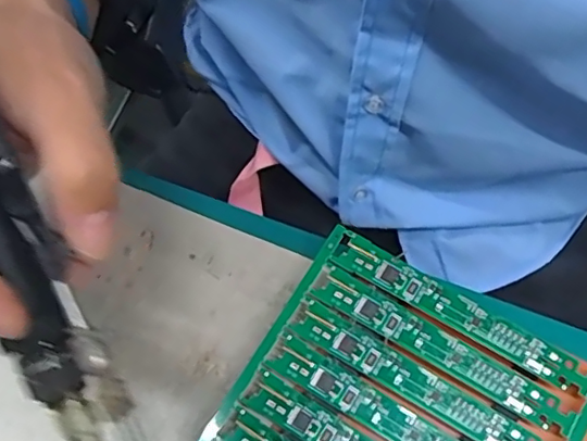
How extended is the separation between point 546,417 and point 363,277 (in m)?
0.087

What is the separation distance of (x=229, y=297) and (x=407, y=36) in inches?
6.45

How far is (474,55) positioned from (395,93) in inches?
2.01

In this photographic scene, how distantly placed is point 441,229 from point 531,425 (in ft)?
0.771

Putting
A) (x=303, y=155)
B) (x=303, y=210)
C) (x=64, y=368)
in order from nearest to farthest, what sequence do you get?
(x=64, y=368) → (x=303, y=155) → (x=303, y=210)

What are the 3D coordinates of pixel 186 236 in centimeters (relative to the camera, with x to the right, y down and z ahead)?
(-4.8, 0.7, 27.9)

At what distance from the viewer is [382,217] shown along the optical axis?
446mm

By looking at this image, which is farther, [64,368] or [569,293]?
[569,293]

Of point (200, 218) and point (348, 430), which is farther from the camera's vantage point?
point (200, 218)

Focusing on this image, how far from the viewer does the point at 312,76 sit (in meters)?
0.380

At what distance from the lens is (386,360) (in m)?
0.241

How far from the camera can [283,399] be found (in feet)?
0.778

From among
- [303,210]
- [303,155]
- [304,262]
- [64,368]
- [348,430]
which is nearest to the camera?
[64,368]

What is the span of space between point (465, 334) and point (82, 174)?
155 millimetres

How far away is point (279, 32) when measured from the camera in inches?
14.35

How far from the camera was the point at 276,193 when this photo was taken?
504 mm

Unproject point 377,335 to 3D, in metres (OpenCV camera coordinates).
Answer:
(0.034, 0.046, 0.244)

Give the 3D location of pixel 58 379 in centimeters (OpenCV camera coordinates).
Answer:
(-7.3, 4.9, 19.0)

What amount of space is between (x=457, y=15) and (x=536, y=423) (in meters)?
0.185

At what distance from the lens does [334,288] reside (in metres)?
0.253

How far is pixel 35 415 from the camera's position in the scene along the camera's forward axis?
10.06 inches

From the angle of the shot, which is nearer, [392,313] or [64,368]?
[64,368]

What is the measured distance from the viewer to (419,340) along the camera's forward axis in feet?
0.798
